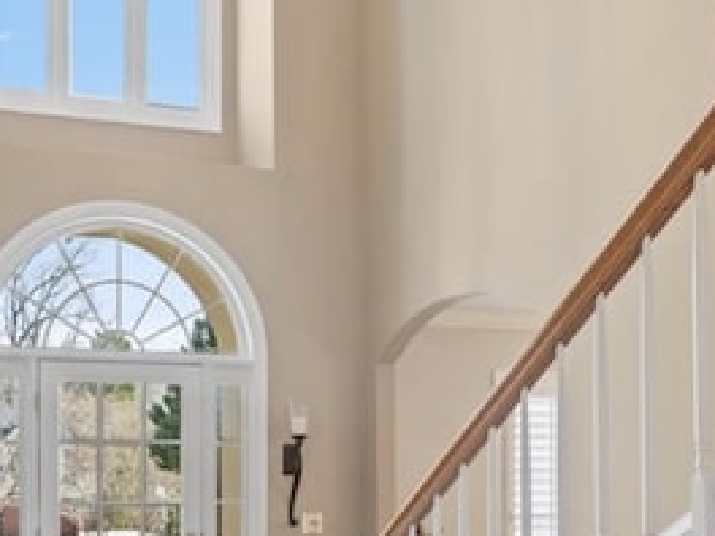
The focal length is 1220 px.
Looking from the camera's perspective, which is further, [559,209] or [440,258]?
[440,258]

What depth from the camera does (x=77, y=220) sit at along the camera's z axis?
21.2ft

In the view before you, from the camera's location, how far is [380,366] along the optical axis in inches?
266

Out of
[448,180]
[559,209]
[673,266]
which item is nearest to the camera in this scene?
[673,266]

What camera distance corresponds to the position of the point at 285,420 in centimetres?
672

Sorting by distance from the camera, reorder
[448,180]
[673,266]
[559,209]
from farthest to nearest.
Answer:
[448,180] → [559,209] → [673,266]

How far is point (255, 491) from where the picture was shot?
21.8 feet

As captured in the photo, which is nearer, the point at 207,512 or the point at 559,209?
the point at 559,209

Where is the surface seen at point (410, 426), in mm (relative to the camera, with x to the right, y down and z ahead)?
(332, 1001, 7725)

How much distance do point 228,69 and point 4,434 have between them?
2.49 meters

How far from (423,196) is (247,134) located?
1.43 meters

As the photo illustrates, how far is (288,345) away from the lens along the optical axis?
6.76 metres

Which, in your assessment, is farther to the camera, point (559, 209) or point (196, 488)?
point (196, 488)

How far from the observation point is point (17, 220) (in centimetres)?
634

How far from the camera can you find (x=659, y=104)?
422 centimetres

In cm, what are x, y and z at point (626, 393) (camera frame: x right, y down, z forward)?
(95, 44, 433)

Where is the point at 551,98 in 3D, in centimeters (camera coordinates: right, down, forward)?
(78, -68, 493)

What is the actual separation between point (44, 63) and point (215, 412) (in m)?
2.20

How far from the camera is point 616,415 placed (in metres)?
4.38

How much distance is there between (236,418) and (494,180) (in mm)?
2217

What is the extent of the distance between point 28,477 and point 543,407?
343 cm

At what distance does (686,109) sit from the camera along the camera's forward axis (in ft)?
13.4

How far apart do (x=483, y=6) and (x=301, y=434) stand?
252 centimetres
